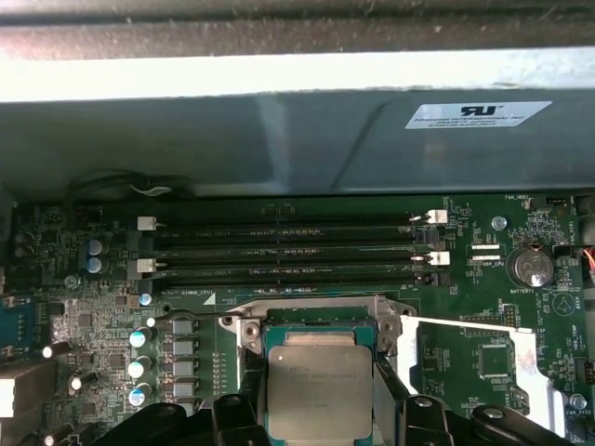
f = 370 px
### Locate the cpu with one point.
(318, 385)

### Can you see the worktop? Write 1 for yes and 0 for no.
0

